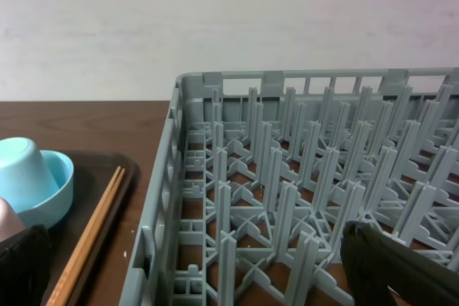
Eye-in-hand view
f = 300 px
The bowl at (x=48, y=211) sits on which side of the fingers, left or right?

left

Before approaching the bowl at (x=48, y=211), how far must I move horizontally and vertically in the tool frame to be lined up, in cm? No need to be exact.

left by 15 centimeters, then down by 12 centimeters

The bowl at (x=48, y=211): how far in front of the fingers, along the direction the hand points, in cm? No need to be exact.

18 centimeters

